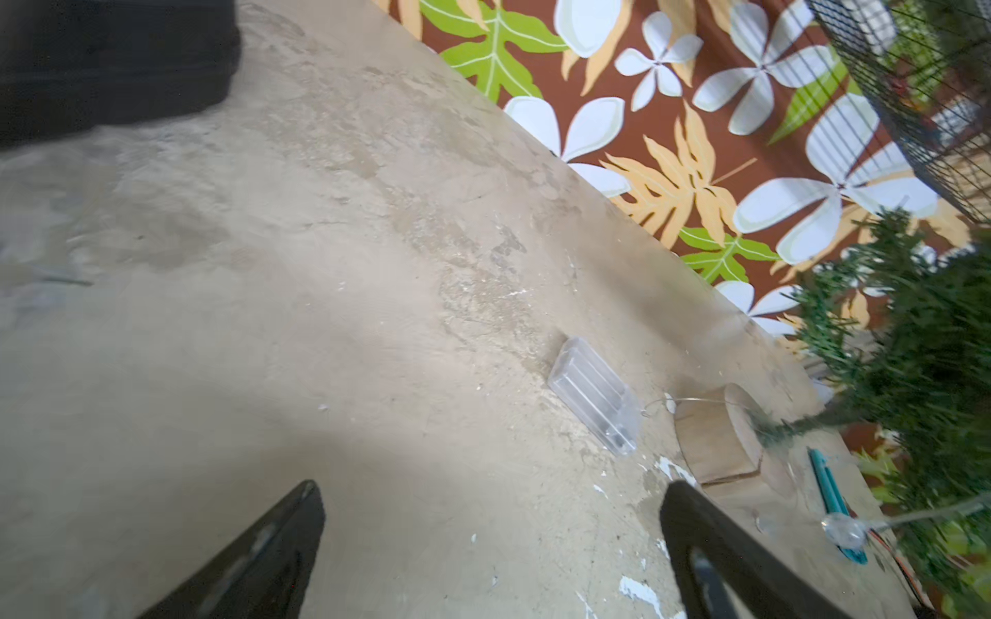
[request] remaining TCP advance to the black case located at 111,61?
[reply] 11.3 cm.
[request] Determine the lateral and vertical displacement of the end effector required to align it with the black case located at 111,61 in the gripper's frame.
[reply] Left 16.2 cm and up 10.8 cm.
